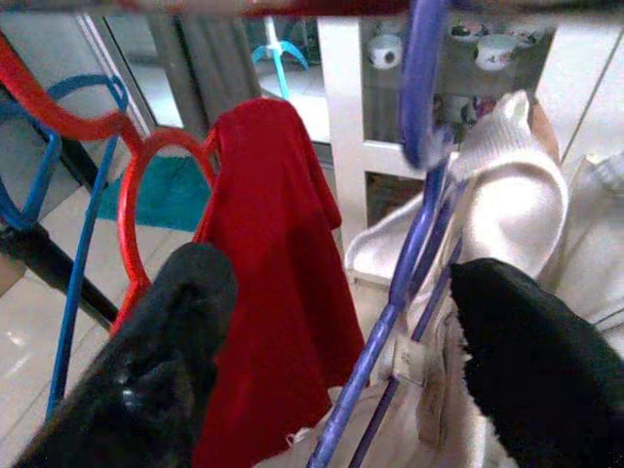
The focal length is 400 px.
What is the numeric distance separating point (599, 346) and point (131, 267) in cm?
14.9

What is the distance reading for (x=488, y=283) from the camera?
3.41 inches

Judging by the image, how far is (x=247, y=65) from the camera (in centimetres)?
97.5

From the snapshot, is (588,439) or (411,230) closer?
(588,439)

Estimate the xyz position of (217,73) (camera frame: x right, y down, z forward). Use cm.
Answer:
(-24.0, -39.0, 97.9)

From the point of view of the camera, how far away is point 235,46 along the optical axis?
93.3 centimetres

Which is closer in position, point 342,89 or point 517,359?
point 517,359

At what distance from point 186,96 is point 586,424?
1128 mm

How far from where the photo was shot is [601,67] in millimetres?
475

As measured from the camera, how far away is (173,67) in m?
0.995

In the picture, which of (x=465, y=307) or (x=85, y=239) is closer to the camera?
(x=465, y=307)

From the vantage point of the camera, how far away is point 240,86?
0.991 m

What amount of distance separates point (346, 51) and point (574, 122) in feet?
1.092

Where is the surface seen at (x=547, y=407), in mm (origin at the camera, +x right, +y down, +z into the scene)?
(41, 31, 68)

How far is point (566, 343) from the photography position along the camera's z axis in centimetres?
6.5

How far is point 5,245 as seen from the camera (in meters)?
0.290

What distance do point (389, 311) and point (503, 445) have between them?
44 mm
